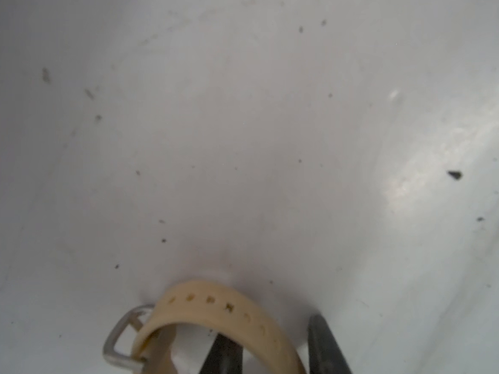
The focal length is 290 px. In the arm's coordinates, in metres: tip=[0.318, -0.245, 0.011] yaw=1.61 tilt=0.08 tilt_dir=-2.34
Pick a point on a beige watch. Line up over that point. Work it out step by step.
Beige watch: pixel (215, 300)
Going straight down, the gripper lands at: (284, 335)
Gap right in the image ~ -0.019 m
Gap up in the image ~ 0.019 m
Image right, in the arm's axes = (cos(yaw), sin(yaw)) = (cos(1.61), sin(1.61)) = (-0.039, 0.999)
Image up, in the arm's axes = (-sin(yaw), cos(yaw)) = (-0.999, -0.039)
Move = gap right * image right + gap up * image up = -0.019 * (-0.039, 0.999) + 0.019 * (-0.999, -0.039) = (-0.018, -0.020) m
New position = tip + move = (0.318, -0.245) + (-0.018, -0.020) = (0.300, -0.265) m
Distance to move = sqrt((-0.018)**2 + (-0.020)**2) = 0.027 m
Lined up before the move (within 0.02 m)? 0.027 >= 0.02, so no
